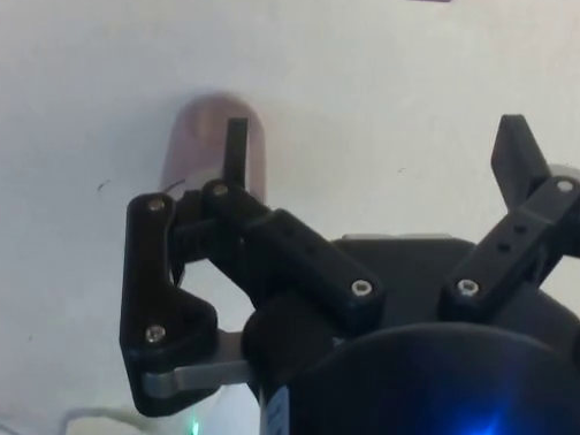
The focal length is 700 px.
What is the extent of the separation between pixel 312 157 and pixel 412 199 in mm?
91

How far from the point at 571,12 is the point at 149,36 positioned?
10.36 inches

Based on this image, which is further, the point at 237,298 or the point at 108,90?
the point at 237,298

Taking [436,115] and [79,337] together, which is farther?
[79,337]

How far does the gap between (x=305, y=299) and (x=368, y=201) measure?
415 mm

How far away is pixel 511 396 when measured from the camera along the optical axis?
0.109m

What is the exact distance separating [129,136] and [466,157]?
0.247 meters

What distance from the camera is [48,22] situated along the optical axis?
1.447 feet

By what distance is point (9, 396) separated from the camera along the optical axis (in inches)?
29.01

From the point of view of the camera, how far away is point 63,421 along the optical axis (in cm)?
77.6

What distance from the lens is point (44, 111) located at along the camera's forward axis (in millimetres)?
486

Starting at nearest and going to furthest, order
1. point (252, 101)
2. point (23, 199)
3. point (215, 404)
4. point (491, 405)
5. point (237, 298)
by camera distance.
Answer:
point (491, 405) → point (252, 101) → point (23, 199) → point (237, 298) → point (215, 404)

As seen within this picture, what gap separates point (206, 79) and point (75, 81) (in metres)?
0.088

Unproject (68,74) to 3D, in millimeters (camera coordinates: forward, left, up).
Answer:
(466, 147, 95)

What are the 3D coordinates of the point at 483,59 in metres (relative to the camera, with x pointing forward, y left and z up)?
(0.466, -0.126, 0.103)

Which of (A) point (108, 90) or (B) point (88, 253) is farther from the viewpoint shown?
(B) point (88, 253)

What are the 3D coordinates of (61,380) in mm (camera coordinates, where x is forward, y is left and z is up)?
(719, 237, -169)

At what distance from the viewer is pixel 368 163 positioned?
1.724 feet

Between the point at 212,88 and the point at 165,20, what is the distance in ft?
0.183

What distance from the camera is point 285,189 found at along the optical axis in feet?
1.776

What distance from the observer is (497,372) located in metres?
0.113

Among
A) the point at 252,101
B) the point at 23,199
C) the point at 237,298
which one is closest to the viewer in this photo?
the point at 252,101

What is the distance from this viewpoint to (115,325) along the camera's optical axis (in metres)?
0.656
